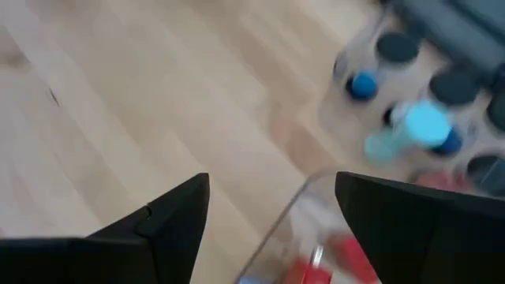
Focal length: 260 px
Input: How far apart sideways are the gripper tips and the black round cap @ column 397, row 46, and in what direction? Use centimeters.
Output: About 14.7 centimeters to the right.
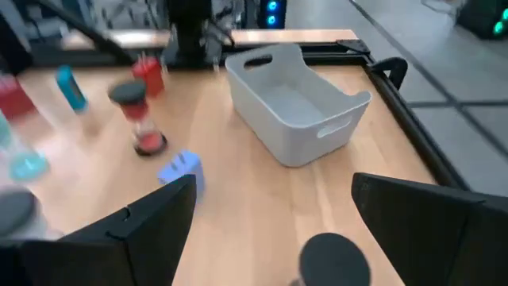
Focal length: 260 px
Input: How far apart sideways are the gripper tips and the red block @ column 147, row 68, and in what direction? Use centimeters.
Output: About 19.3 centimeters to the left.
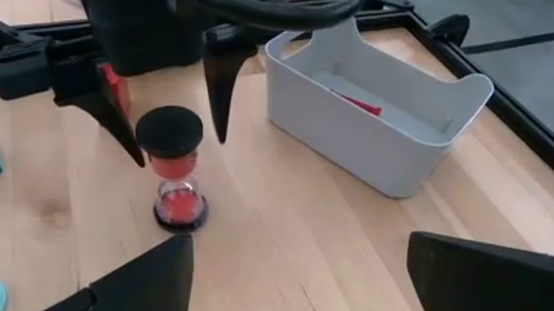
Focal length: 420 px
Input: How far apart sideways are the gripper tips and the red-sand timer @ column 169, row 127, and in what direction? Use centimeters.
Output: About 7.8 centimeters to the left.
